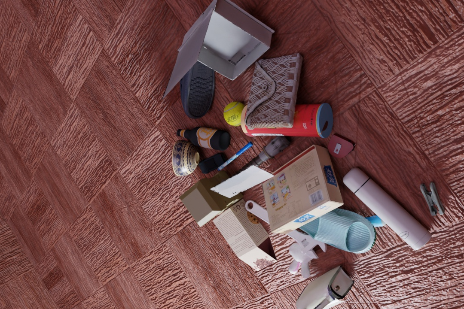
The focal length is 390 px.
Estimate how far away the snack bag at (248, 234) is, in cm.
119.2
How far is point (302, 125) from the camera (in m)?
0.927
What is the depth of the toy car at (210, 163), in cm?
120.5
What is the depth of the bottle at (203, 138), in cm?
117.8
